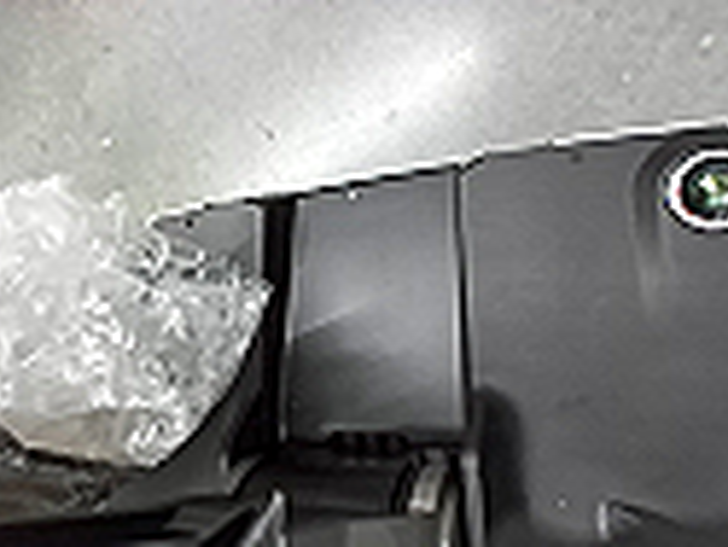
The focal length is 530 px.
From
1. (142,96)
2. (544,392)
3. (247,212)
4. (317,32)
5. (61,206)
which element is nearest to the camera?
(61,206)

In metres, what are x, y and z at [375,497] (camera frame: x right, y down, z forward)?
(0.007, 0.143, 0.334)

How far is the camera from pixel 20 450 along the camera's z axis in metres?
0.272

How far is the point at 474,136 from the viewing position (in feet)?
2.311

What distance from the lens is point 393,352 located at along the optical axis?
0.466m

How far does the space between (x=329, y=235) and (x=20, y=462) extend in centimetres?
32.1

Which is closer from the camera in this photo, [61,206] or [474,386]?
[61,206]

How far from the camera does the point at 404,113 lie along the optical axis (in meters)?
0.744

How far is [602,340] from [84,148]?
97.6 centimetres

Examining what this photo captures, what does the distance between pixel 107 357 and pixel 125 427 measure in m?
0.043

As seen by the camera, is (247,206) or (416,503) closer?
(416,503)

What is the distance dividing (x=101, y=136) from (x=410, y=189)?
2.383 feet

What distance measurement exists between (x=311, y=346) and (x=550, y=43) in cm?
49.5

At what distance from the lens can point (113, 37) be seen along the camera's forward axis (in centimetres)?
97.0

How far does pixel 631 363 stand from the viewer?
1.169ft

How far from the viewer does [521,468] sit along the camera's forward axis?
36.6cm

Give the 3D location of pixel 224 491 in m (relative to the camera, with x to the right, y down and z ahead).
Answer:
(-0.105, 0.165, 0.397)

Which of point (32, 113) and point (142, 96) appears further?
point (32, 113)

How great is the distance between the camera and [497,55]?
27.40 inches

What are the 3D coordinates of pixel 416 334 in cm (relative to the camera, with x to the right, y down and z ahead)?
(4.6, 5.4, 46.0)

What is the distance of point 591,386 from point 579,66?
1.513 feet

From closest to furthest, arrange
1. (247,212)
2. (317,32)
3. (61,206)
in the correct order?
(61,206), (247,212), (317,32)

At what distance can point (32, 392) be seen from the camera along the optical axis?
263 mm
